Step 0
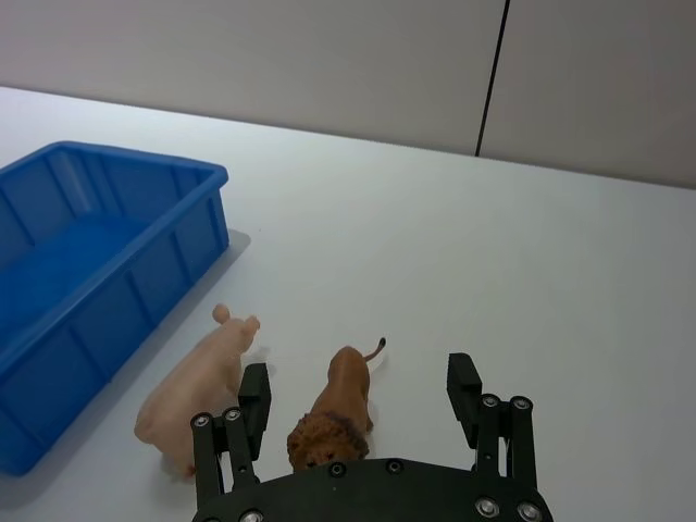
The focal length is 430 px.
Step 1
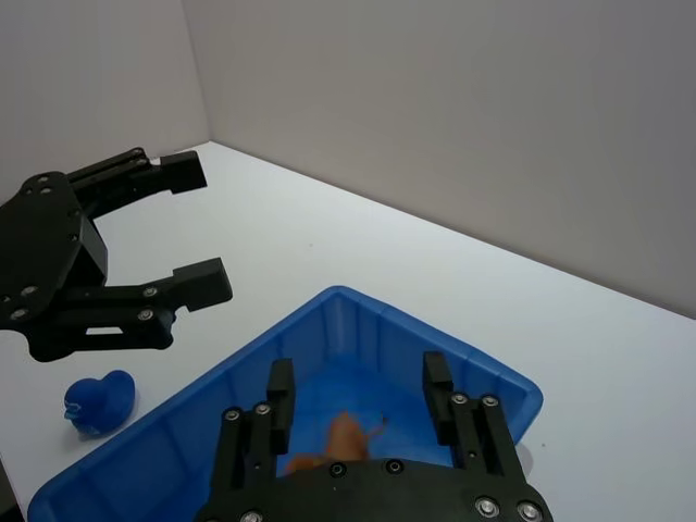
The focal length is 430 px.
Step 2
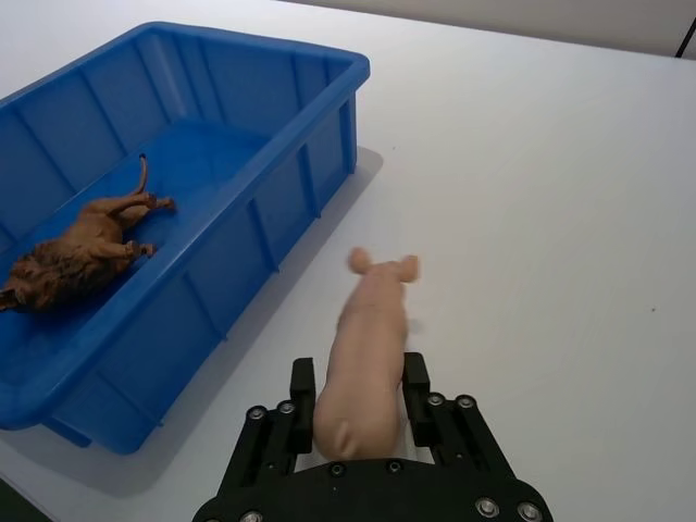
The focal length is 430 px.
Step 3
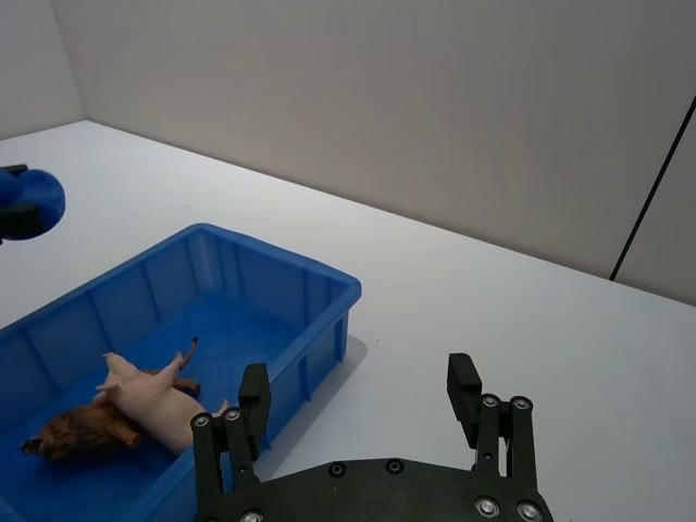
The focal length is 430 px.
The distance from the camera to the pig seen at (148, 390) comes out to 27.2 cm.
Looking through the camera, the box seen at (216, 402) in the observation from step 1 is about 28.9 cm away.
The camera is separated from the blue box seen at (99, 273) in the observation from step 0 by 24.9 cm.
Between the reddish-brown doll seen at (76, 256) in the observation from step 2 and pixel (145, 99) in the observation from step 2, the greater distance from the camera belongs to pixel (145, 99) in the observation from step 2.
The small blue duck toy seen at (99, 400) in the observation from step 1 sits 31.9 cm from the camera.
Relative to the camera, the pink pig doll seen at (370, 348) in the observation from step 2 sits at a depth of 16.2 cm.
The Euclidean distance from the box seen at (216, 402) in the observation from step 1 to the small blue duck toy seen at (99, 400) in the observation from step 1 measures 10.2 cm.
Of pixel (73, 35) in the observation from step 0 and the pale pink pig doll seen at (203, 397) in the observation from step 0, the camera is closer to the pale pink pig doll seen at (203, 397) in the observation from step 0.
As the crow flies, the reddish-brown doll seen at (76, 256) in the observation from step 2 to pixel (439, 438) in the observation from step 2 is 18.8 cm.
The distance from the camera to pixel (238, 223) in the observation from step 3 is 54.7 cm.
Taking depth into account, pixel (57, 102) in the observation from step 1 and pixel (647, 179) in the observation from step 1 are 78.4 cm apart.
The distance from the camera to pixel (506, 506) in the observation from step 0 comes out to 10.0 cm.
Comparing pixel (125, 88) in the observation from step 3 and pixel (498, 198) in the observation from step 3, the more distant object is pixel (125, 88) in the observation from step 3.
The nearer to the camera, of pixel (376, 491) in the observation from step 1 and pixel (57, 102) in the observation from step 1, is pixel (376, 491) in the observation from step 1.
